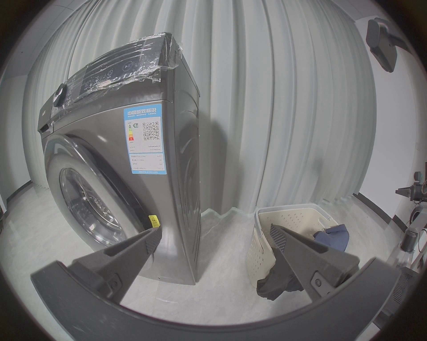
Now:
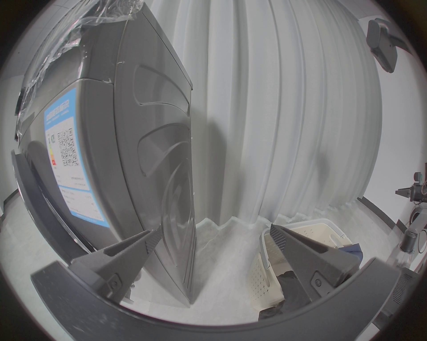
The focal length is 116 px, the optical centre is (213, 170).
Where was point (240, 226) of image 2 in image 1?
[239, 216]
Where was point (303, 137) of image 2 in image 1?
[295, 135]
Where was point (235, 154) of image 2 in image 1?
[234, 150]
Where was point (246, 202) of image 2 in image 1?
[245, 193]
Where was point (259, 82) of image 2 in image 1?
[254, 88]
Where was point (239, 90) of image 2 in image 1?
[237, 96]
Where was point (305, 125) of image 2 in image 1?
[297, 124]
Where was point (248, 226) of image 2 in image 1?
[247, 215]
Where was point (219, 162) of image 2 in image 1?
[221, 156]
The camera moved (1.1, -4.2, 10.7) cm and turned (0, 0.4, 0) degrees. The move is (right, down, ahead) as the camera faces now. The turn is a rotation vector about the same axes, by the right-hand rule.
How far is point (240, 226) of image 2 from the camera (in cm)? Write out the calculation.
Match in image 1: (239, 216)
Lens distortion: too large to triangulate
Depth ≈ 79.3 cm
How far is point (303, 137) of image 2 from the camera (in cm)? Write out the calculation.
Match in image 1: (295, 135)
Lens distortion: too large to triangulate
Depth ≈ 62.5 cm
